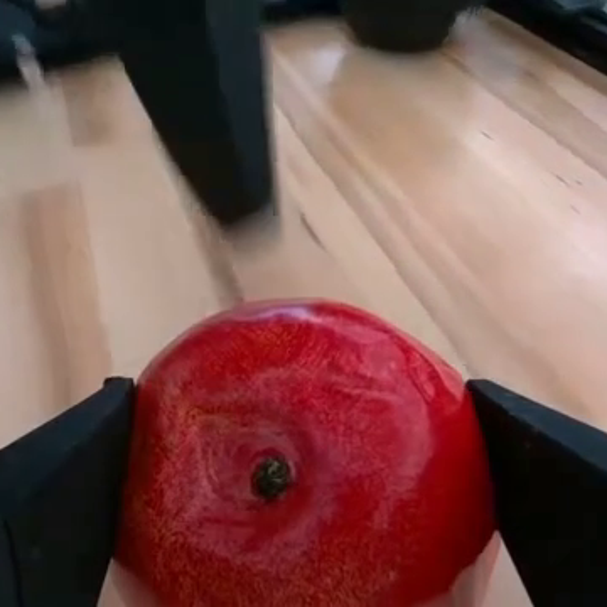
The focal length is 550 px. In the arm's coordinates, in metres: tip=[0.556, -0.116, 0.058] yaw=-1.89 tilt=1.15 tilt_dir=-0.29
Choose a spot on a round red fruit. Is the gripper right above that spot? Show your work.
Round red fruit: pixel (294, 447)
Spot straight below the gripper: (309, 401)
Error right in the image ≈ -0.004 m
Error up in the image ≈ -0.023 m
Image right, in the arm's axes = (cos(yaw), sin(yaw)) = (cos(-1.89), sin(-1.89)) = (-0.314, -0.949)
Image up, in the arm's axes = (-sin(yaw), cos(yaw)) = (0.949, -0.314)
Move = error right * image right + error up * image up = -0.004 * (-0.314, -0.949) + (-0.023) * (0.949, -0.314) = (-0.021, 0.011) m
Target = tip + move = (0.556, -0.116) + (-0.021, 0.011) = (0.535, -0.105) m
Distance to move = sqrt((-0.021)^2 + 0.011^2) = 0.024 m
Lined up (within 0.02 m)? 0.024 >= 0.02, so no
